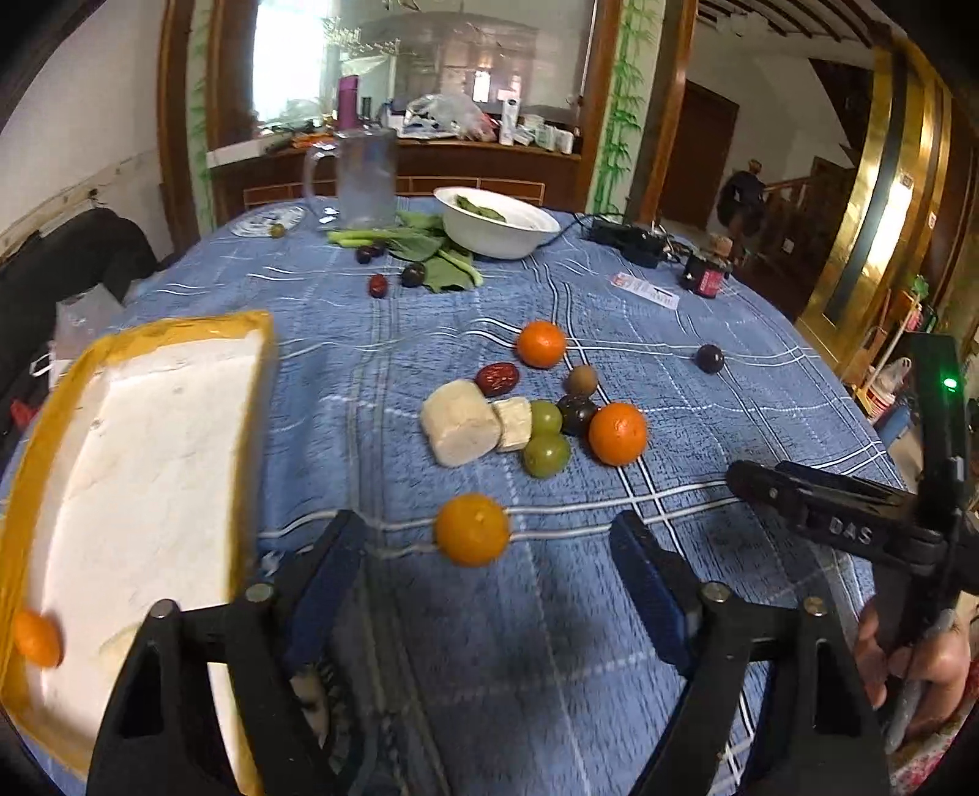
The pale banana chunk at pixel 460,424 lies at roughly 18.6 cm from the camera.
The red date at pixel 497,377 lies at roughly 24.0 cm from the camera.
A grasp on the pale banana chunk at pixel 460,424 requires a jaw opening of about 3.6 cm.
